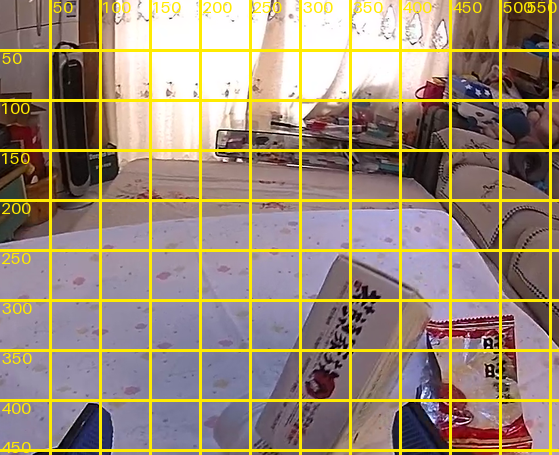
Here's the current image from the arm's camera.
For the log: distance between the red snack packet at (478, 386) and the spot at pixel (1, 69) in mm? 2565 mm.
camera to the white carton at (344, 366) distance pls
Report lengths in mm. 125 mm.
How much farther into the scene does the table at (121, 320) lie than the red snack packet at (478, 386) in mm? 42 mm.
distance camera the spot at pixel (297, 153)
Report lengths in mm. 2473 mm.
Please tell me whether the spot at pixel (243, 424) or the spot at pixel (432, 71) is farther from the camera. The spot at pixel (432, 71).
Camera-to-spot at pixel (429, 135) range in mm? 2370 mm.
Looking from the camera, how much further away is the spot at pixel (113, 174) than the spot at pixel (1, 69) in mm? 622 mm.
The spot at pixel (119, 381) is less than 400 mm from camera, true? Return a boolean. True
